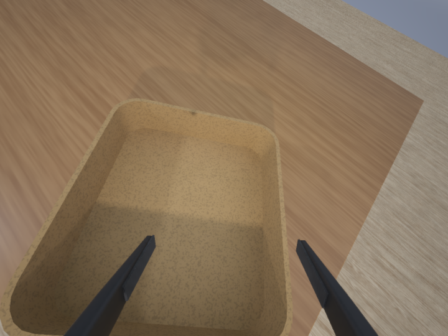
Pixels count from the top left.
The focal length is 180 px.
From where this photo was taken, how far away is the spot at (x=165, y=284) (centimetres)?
Approx. 19.5 centimetres.
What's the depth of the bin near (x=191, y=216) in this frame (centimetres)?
Approx. 23.5 centimetres.
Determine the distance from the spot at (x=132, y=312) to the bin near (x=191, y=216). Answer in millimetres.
Approx. 107 millimetres.
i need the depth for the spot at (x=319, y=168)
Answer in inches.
Approx. 12.7 inches.
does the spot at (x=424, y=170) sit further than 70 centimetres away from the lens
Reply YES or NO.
YES.
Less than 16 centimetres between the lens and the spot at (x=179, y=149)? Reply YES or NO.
NO.
